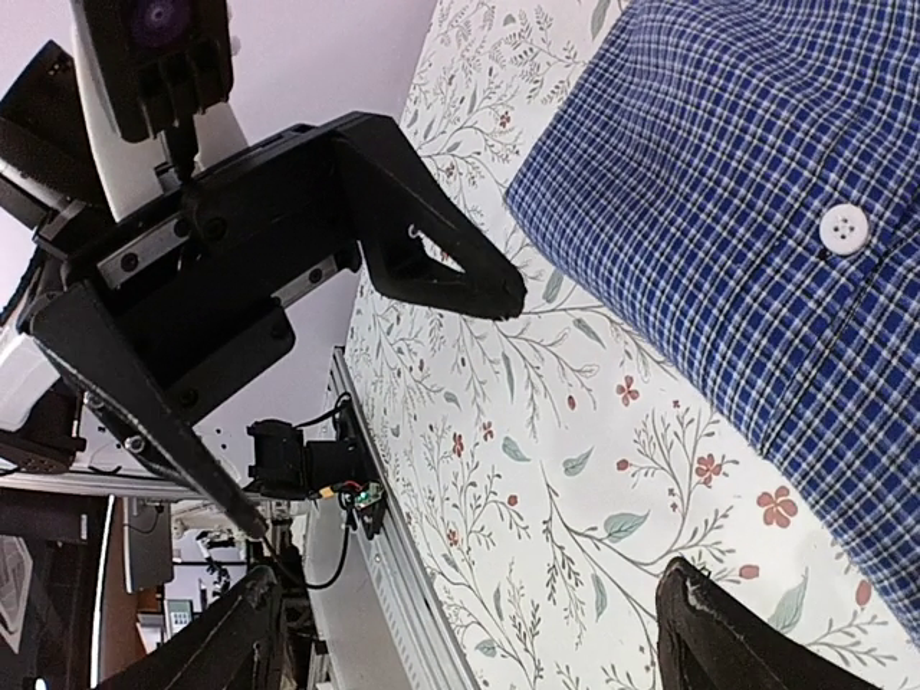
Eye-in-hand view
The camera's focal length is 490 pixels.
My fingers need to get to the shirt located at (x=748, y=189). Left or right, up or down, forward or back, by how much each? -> 77 mm right / 76 mm up / 59 mm forward
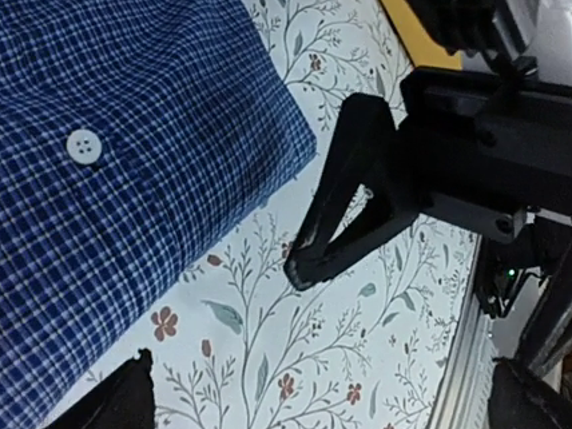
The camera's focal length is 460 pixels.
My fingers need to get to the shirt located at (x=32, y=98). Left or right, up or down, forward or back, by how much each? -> 105 mm left / 45 mm up / 75 mm forward
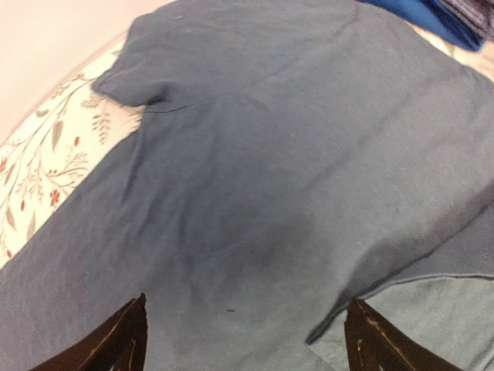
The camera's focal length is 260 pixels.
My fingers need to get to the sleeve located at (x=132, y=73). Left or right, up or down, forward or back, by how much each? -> 101 mm left / 85 mm up / 166 mm forward
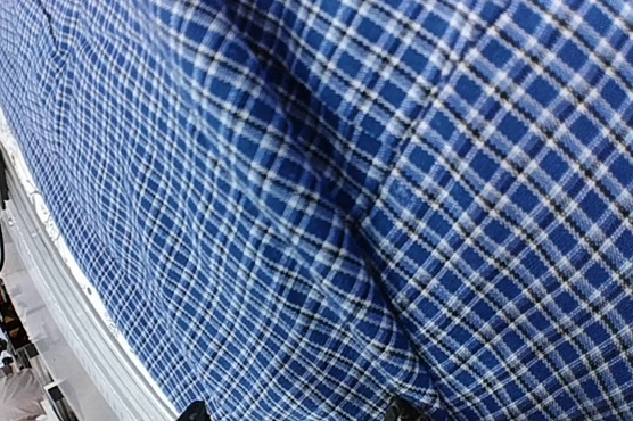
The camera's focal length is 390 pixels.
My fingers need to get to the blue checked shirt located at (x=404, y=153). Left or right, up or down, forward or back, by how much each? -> 20 mm right / 68 mm up / 7 mm forward
